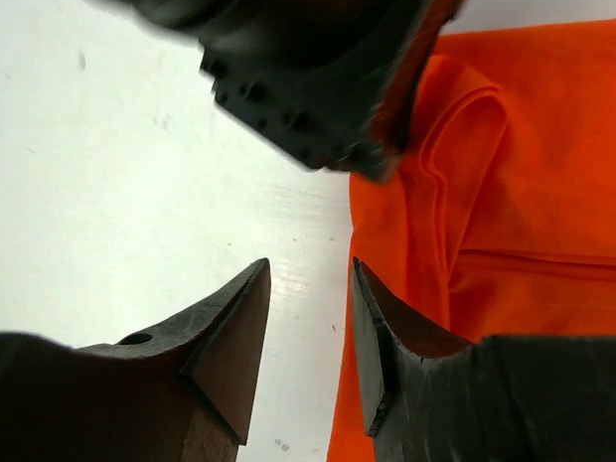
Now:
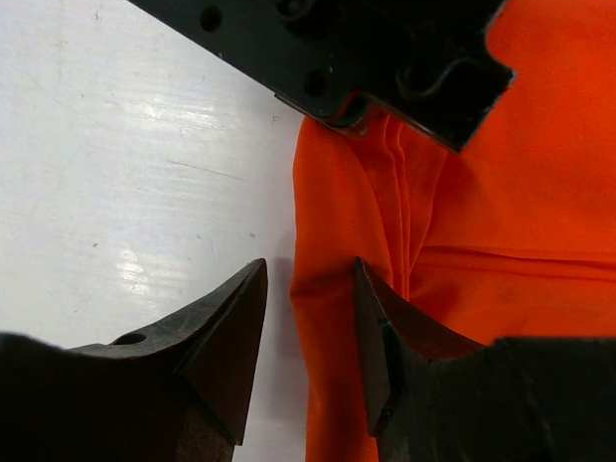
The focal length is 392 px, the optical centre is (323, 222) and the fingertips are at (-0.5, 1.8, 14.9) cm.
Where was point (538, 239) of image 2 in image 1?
[573, 247]
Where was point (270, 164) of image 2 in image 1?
[344, 186]
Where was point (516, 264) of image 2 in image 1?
[551, 267]
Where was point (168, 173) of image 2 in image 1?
[275, 195]
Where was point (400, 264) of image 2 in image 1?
[436, 267]
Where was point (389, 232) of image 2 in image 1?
[429, 238]
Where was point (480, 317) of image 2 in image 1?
[516, 316]
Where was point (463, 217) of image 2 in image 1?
[499, 223]
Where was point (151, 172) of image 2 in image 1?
[264, 194]
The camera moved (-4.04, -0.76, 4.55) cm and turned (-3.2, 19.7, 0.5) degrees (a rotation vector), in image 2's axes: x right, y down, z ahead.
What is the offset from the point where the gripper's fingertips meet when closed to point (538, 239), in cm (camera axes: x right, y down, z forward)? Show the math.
Match in image 1: (573, 247)
Lens distortion: small
Without the rotation = (573, 247) rotated by (3.2, -19.7, -0.5) degrees = (412, 222)
Disparity in x = 412 - 538 = -126 px
Pixels from centre = 412 - 323 = 89 px
Depth = (focal length × move right - pixels from centre × move ahead) / disparity = (392 × (-4.04) - 89 × 4.55) / (-126) = (-1583.68 - 404.95) / (-126) = -1988.63 / (-126) = 15.8 cm
Right of the camera = (x - centre x) × depth / focal length = (538 - 323) × 15.8 / 392 = 8.7 cm
Down from the camera = (y - centre y) × depth / focal length = (239 - 222) × 15.8 / 392 = 0.7 cm
From the fingertips = (right, down, depth) - fingertips = (8.7, 0.7, 15.8) - (-0.5, 1.8, 14.9) = (9.2, -1.1, 0.9) cm
Would the fingertips close on that exact spot? no
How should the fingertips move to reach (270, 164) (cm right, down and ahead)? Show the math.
Match in image 1: (344, 186)
Lens distortion: small
Without the rotation = (344, 186) rotated by (3.2, -19.7, -0.5) degrees = (205, 162)
Disparity in x = 205 - 270 = -65 px
Pixels from centre = 205 - 323 = -118 px
Depth = (focal length × move right - pixels from centre × move ahead) / disparity = (392 × (-4.04) - (-118) × 4.55) / (-65) = (-1583.68 - (-536.9)) / (-65) = -1046.78 / (-65) = 16.1 cm
Right of the camera = (x - centre x) × depth / focal length = (270 - 323) × 16.1 / 392 = -2.2 cm
Down from the camera = (y - centre y) × depth / focal length = (164 - 222) × 16.1 / 392 = -2.4 cm
From the fingertips = (right, down, depth) - fingertips = (-2.2, -2.4, 16.1) - (-0.5, 1.8, 14.9) = (-1.7, -4.2, 1.2) cm
Would the fingertips close on that exact spot? no
